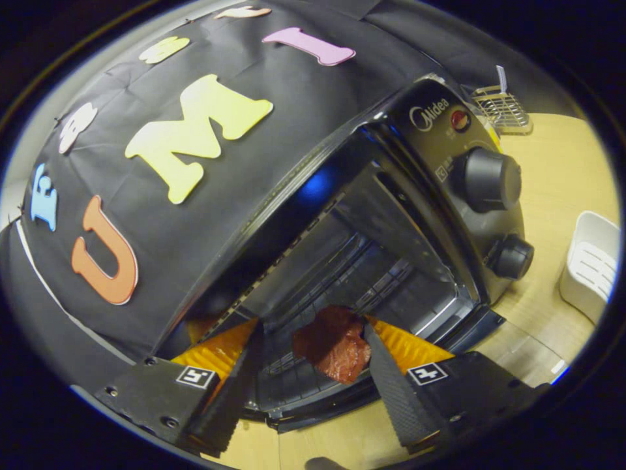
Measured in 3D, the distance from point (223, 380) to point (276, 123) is 512 millimetres.
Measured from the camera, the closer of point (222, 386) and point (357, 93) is point (222, 386).
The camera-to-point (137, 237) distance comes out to 381 millimetres.
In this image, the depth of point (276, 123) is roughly 417 millimetres.
